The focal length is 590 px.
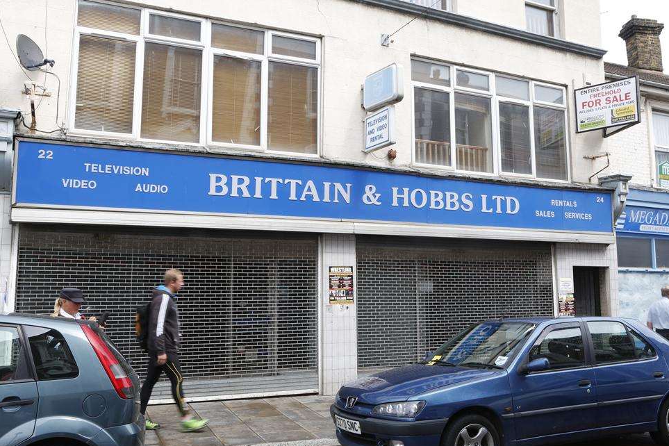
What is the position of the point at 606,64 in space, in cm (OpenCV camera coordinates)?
(719, -420, 1561)

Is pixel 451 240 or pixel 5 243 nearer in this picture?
pixel 5 243

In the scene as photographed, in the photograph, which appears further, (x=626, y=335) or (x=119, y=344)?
(x=119, y=344)

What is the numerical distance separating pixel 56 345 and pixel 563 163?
11246mm

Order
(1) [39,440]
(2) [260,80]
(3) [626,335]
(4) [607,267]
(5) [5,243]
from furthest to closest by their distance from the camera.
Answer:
1. (4) [607,267]
2. (2) [260,80]
3. (5) [5,243]
4. (3) [626,335]
5. (1) [39,440]

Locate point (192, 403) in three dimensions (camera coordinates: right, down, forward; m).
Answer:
(-2.14, 2.72, 8.89)

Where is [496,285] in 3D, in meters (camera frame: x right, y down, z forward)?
(3.24, 1.24, 11.84)

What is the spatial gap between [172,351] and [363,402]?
8.50 feet

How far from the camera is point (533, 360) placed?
19.4 feet

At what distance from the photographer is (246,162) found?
371 inches

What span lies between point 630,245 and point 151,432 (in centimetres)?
1114

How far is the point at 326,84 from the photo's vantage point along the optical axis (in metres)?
10.5

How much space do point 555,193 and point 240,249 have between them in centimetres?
663

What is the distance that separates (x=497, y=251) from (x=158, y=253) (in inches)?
259

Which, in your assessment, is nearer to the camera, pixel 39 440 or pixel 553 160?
pixel 39 440

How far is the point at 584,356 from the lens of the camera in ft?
20.7

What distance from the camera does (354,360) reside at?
1010cm

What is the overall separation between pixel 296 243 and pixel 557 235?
17.9 feet

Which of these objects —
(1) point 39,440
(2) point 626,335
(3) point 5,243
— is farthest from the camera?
(3) point 5,243

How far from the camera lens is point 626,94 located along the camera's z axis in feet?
40.1

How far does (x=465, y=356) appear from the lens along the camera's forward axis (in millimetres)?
6507

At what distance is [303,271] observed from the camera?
10.1m

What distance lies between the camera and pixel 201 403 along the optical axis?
8.91 meters
